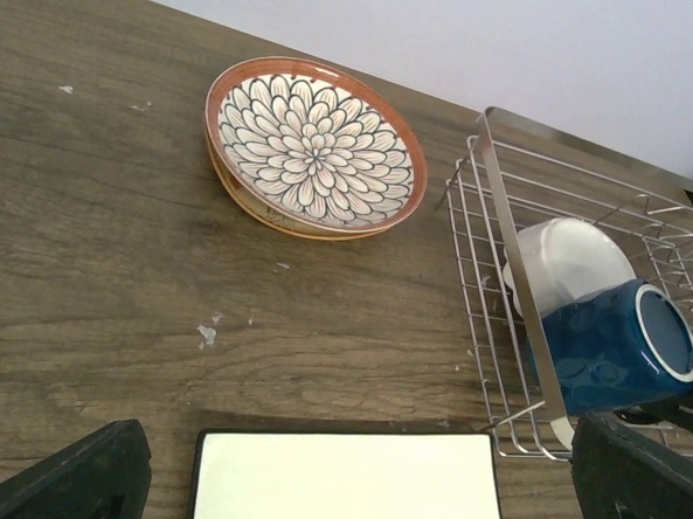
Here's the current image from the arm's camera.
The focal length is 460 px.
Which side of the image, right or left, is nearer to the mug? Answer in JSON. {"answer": "right"}
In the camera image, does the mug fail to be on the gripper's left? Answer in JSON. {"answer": "yes"}
